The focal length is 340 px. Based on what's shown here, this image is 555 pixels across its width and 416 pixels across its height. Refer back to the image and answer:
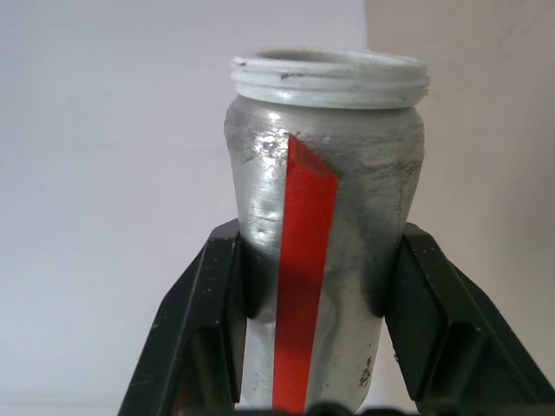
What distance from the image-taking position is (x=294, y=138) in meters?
0.061

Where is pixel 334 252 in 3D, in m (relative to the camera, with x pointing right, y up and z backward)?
(0.011, -0.008, -0.067)

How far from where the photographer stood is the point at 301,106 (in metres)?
0.061

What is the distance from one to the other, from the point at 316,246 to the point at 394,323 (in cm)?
3.3

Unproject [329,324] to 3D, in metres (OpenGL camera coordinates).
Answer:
(0.012, -0.026, -0.076)

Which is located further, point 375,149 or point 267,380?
point 267,380

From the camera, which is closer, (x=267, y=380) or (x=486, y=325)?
(x=486, y=325)

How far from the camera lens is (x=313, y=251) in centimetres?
6.6

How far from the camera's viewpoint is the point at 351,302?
0.075 meters

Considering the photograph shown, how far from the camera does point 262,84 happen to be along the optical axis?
2.44 inches

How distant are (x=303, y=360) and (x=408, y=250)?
0.117 feet

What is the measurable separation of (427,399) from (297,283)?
35mm

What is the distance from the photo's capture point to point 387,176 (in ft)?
0.209

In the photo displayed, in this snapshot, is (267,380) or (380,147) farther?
(267,380)

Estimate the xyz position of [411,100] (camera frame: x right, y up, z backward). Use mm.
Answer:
(25, 21, -64)

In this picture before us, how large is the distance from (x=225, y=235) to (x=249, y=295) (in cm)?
1.7

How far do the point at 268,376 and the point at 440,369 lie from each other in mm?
43

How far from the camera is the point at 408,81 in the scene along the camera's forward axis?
62mm

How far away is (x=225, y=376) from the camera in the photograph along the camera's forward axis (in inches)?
2.63

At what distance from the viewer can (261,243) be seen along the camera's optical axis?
0.235 feet
